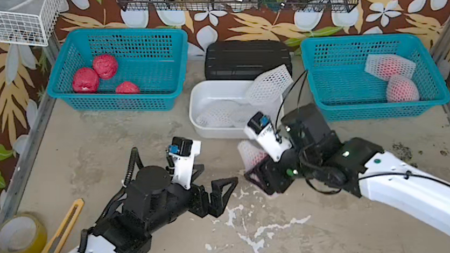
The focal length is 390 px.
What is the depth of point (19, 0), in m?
0.853
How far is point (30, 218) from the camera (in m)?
0.861
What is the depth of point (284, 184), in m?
0.739
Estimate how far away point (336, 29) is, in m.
1.187
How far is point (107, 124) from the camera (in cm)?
107.7
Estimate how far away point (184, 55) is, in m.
1.115
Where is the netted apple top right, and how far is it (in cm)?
(387, 67), 113.3 cm
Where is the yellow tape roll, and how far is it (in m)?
(22, 237), 0.879 m
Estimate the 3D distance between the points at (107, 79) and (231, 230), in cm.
57.8
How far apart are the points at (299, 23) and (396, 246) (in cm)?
64.4
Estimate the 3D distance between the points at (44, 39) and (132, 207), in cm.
41.7
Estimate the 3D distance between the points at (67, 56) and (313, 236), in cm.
82.3
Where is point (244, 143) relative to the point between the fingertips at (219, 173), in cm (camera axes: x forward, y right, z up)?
2.1, 5.1, 5.9
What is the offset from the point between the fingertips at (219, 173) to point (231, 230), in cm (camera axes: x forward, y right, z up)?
8.2, 2.6, -14.4
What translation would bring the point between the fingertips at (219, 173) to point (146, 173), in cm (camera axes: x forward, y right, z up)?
-16.8, -11.7, 3.2
